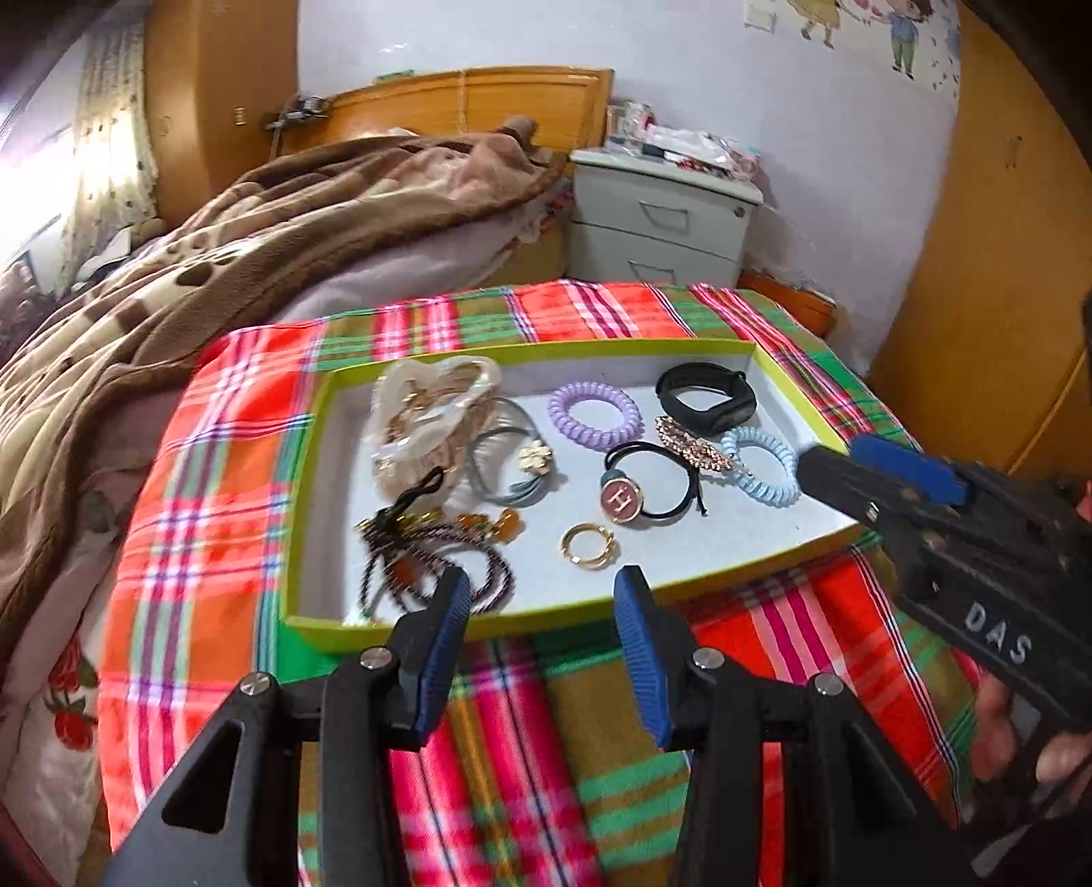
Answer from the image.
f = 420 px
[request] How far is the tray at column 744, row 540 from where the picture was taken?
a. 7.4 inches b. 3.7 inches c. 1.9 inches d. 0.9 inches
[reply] a. 7.4 inches
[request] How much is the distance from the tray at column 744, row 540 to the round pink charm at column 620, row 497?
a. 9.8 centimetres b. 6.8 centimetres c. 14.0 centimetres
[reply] b. 6.8 centimetres
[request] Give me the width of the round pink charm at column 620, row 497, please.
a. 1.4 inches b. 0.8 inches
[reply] b. 0.8 inches
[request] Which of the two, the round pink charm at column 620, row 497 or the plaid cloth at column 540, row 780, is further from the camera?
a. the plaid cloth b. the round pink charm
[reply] b. the round pink charm
